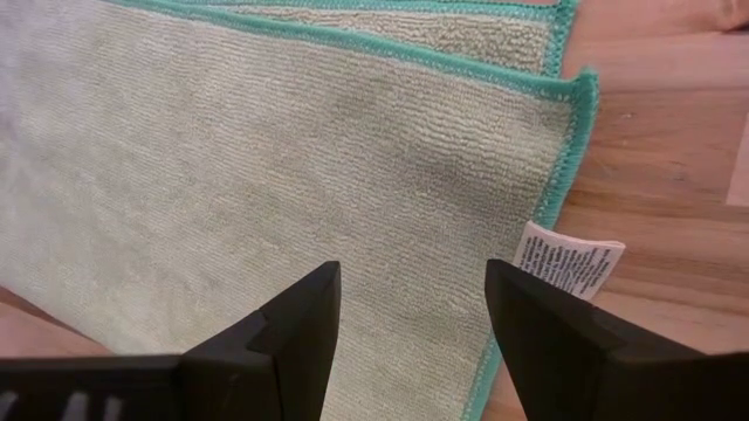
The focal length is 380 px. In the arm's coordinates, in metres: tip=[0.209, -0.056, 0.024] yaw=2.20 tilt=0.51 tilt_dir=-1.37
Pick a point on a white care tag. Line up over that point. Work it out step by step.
White care tag: at (571, 263)
Where the gripper would land: (454, 247)
Offset right in the image ≈ 0.039 m
Offset up in the image ≈ -0.001 m
Image right, in the arm's axes = (cos(yaw), sin(yaw)) = (cos(2.20), sin(2.20)) = (-0.589, 0.808)
Image up, in the arm's axes = (-sin(yaw), cos(yaw)) = (-0.808, -0.589)
Move = offset right * image right + offset up * image up = 0.039 * (-0.589, 0.808) + (-0.001) * (-0.808, -0.589) = (-0.022, 0.032) m
Goal = tip + move = (0.209, -0.056) + (-0.022, 0.032) = (0.187, -0.024) m
Length of the move = sqrt((-0.022)^2 + 0.032^2) = 0.039 m
Lined up already (within 0.02 m)? 0.039 >= 0.02, so no
